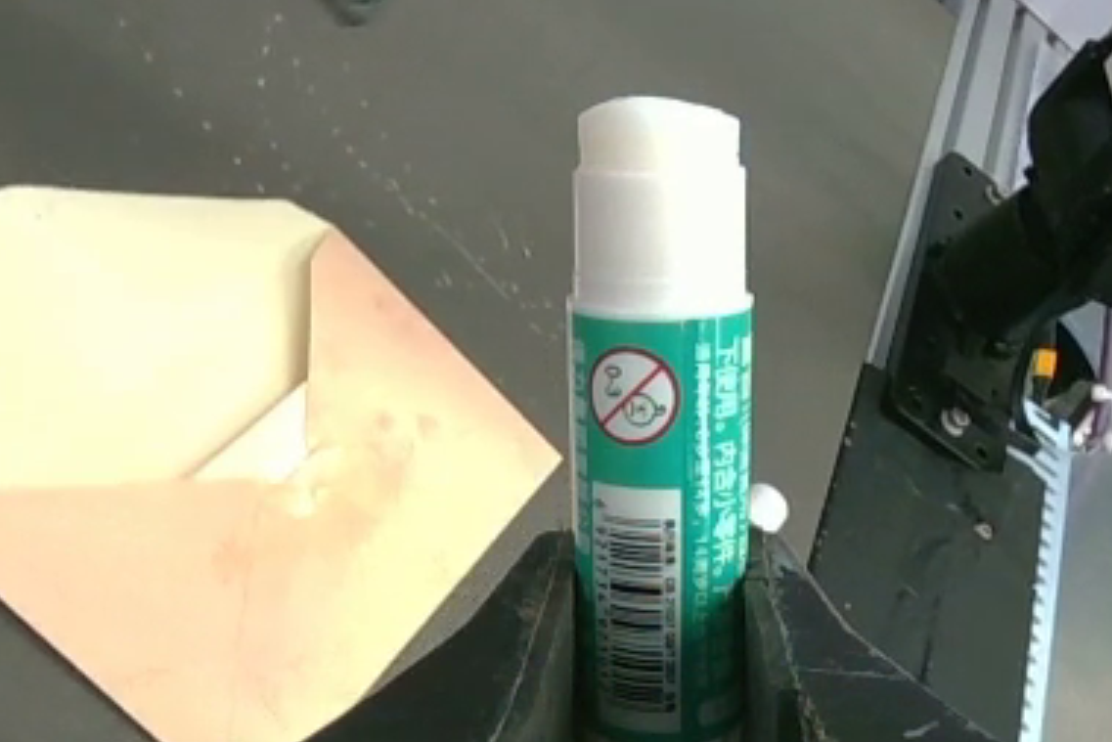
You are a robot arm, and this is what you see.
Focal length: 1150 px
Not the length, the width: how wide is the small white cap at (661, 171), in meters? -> 0.017 meters
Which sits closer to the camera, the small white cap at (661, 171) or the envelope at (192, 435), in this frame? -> The small white cap
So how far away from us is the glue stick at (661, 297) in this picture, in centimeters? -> 11.4 centimeters
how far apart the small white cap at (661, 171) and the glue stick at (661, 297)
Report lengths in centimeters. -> 1.2 centimeters
